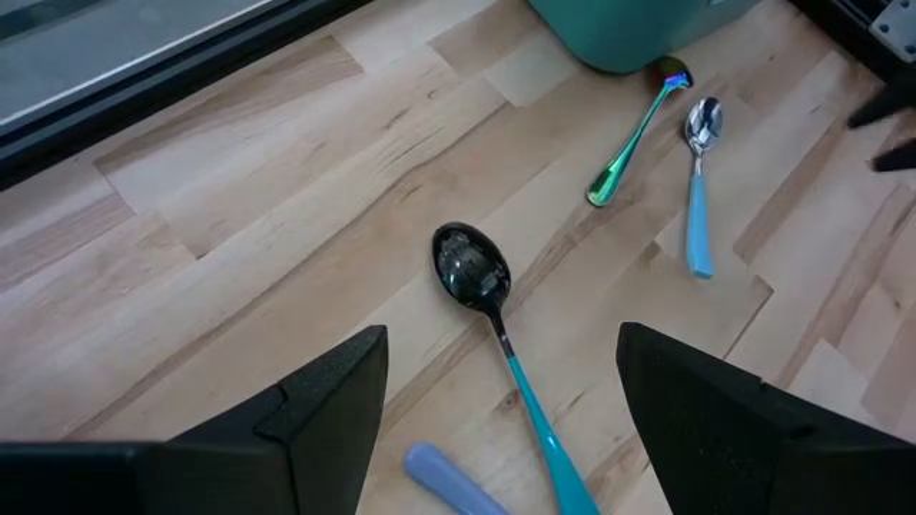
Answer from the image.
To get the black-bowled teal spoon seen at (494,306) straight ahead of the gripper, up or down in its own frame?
down

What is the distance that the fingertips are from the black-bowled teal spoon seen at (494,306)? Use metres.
0.163 m

